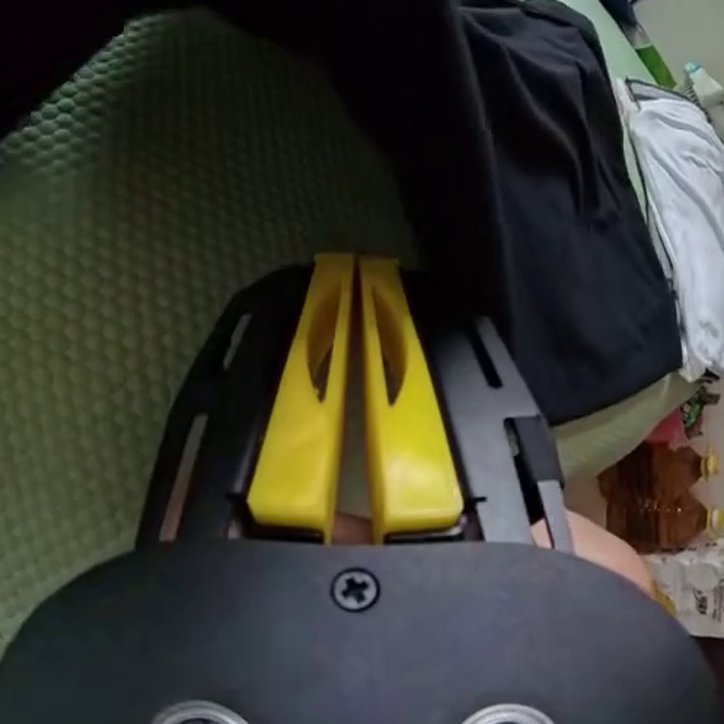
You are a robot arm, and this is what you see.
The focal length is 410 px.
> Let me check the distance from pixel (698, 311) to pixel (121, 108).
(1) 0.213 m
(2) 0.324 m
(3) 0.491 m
(3) 0.491 m
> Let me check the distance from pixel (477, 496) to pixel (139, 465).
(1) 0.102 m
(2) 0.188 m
(1) 0.102 m
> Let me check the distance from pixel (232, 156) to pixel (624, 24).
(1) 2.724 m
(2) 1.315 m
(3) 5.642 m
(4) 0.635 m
(2) 1.315 m
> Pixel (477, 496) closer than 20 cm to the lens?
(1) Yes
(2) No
(1) Yes
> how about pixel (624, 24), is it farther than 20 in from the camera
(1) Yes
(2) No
(1) Yes
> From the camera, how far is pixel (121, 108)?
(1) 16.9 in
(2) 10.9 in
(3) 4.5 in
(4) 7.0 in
(3) 4.5 in
